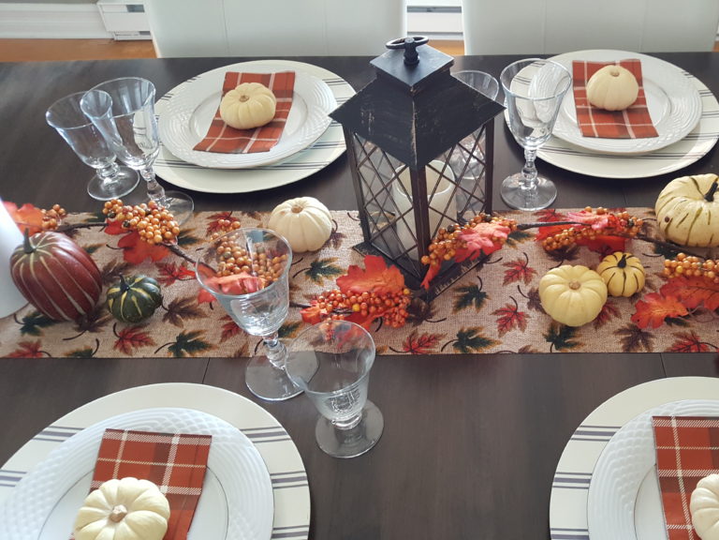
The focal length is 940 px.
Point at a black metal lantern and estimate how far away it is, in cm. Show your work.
Pixel: (418, 156)
Endpoints: (418, 37), (428, 296)
Apparent size = √((428 - 418)² + (296 - 37)²) = 259 px
Actual size ≈ 29.6 cm
Depth = focal length · actual size / apparent size = 940 · 29.6 / 259 = 107.4 cm
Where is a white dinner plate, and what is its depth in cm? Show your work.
Pixel: (269, 171)
Endpoints: (167, 181), (355, 92)
Apparent size = √((355 - 167)² + (181 - 92)²) = 208 px
Actual size ≈ 28.8 cm
Depth = focal length · actual size / apparent size = 940 · 28.8 / 208 = 130.2 cm
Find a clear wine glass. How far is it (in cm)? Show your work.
Pixel: (254, 299)
Endpoints: (237, 230), (279, 398)
Apparent size = √((279 - 237)² + (398 - 230)²) = 173 px
Actual size ≈ 19.5 cm
Depth = focal length · actual size / apparent size = 940 · 19.5 / 173 = 106.0 cm
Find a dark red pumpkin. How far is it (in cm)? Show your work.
Pixel: (55, 276)
Endpoints: (22, 245), (93, 308)
Apparent size = √((93 - 22)² + (308 - 245)²) = 95 px
Actual size ≈ 11.1 cm
Depth = focal length · actual size / apparent size = 940 · 11.1 / 95 = 109.8 cm
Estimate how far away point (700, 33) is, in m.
1.605
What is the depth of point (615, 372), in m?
1.068
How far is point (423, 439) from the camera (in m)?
1.010
